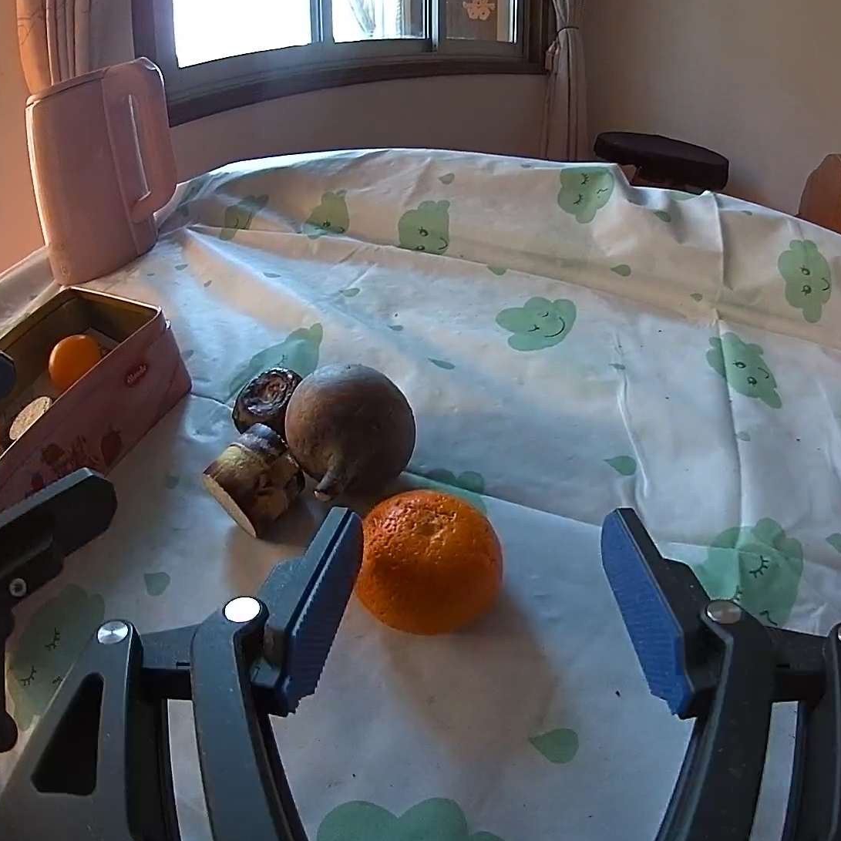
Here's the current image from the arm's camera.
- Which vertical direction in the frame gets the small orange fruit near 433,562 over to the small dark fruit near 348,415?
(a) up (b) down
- (a) up
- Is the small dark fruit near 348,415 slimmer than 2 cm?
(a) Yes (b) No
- (b) No
